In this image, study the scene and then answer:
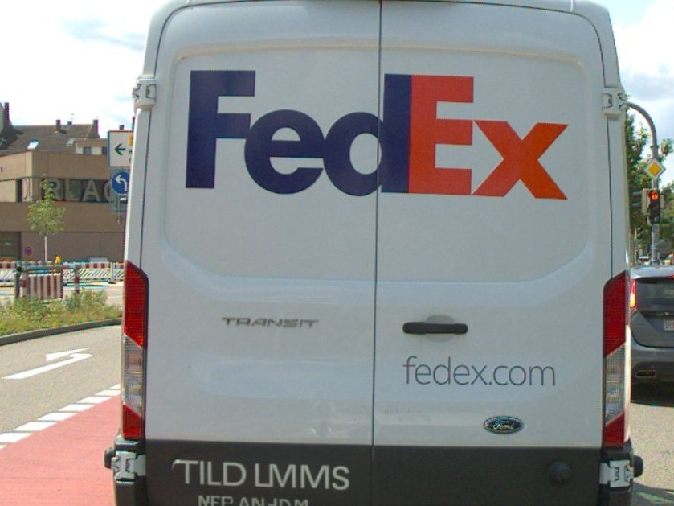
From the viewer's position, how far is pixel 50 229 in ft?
242

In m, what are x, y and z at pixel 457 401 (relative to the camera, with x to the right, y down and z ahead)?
(0.44, 0.51, 4.67)

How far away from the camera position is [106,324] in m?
26.9

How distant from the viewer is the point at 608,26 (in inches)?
191

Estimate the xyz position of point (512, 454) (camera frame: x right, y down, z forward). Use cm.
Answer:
(63, 69, 463)

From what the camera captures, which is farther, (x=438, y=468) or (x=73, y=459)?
(x=73, y=459)

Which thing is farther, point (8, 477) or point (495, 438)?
point (8, 477)

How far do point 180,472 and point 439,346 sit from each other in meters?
1.03

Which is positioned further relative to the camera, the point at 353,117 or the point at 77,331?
the point at 77,331

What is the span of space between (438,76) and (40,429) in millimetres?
7694

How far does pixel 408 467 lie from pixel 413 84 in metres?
1.34

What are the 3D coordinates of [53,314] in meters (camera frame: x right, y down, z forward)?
(-5.80, 1.21, 27.00)

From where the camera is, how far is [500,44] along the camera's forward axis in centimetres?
481

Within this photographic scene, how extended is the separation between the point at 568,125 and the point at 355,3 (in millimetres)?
904

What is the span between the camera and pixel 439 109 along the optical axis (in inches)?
189

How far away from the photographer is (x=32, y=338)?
73.5 feet

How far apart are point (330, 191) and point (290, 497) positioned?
1.08 meters

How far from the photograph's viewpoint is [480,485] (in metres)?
4.65

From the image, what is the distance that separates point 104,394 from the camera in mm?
14538

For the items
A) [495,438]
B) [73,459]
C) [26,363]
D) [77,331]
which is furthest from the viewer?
[77,331]

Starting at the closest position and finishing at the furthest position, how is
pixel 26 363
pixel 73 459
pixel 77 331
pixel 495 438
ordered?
pixel 495 438 → pixel 73 459 → pixel 26 363 → pixel 77 331

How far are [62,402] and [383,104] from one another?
9592mm

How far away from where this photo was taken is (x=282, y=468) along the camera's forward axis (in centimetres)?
472
